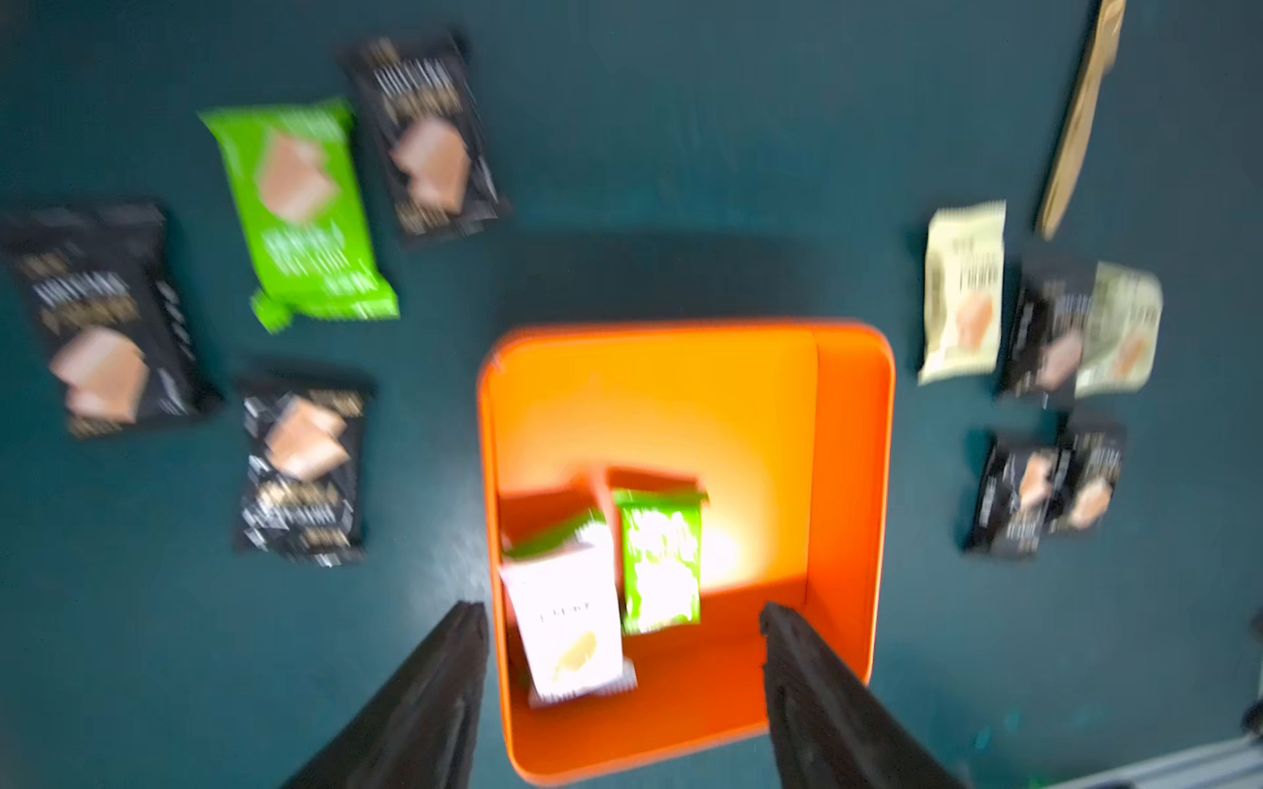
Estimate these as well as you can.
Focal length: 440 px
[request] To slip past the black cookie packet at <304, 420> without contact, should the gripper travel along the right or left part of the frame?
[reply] Right
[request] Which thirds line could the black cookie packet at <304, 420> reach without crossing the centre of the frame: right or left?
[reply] Left
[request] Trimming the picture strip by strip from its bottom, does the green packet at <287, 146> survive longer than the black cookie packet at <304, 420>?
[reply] Yes
